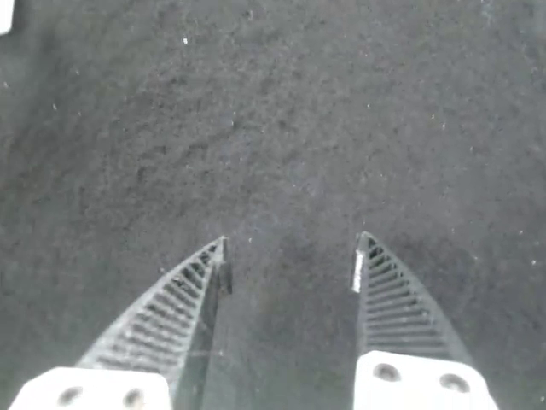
Prompt: Give me the range from the camera to the spot at pixel column 167, row 110.
Response: ~170 mm.

Prompt: So how far away from us is the spot at pixel column 232, row 342 in this picture?
Response: ~147 mm.

Prompt: I want to know how far the spot at pixel column 518, row 216 is from the camera.
Response: ~153 mm.

Prompt: How far away from the viewer does the spot at pixel column 514, row 382 sit?
Response: ~139 mm.

Prompt: Tell me if the spot at pixel column 26, row 330 is nearer to the camera than 100 mm. Write 1 for yes and 0 for no.
Response: 0

Prompt: how far away is the spot at pixel column 71, row 236 from the camera in this shot
Response: ~159 mm.

Prompt: If I'm looking through this camera, how far away is the spot at pixel column 184, row 227?
Response: ~158 mm.

Prompt: If you measured straight from the spot at pixel column 514, row 382 to the spot at pixel column 518, row 216 with a ruler, what would you get?
Response: ~61 mm.

